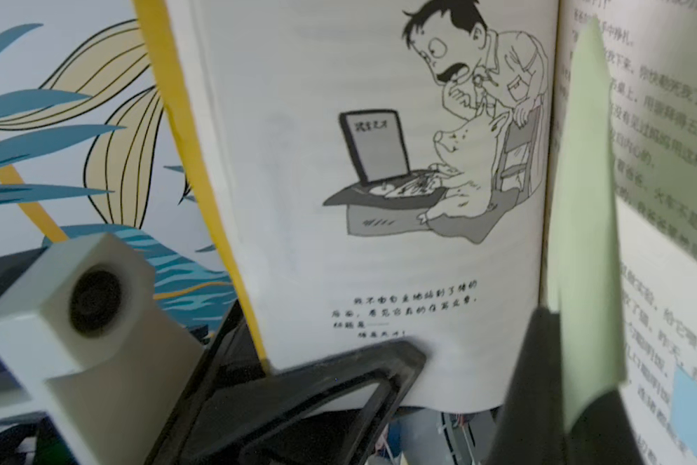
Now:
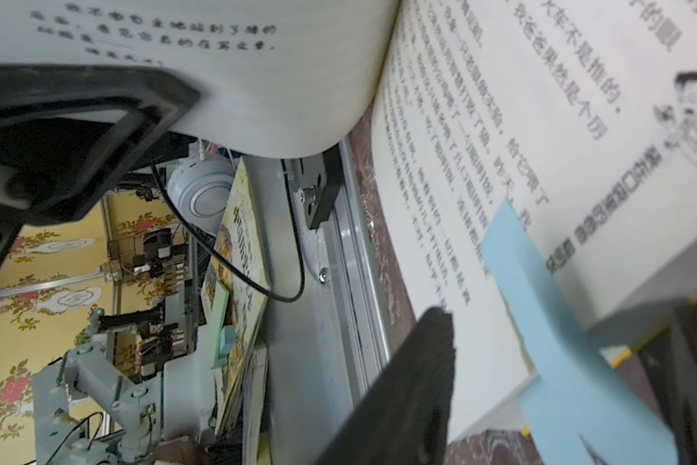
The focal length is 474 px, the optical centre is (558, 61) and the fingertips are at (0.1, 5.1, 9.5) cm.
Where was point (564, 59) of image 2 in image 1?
[682, 230]
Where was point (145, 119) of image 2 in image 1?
[390, 390]
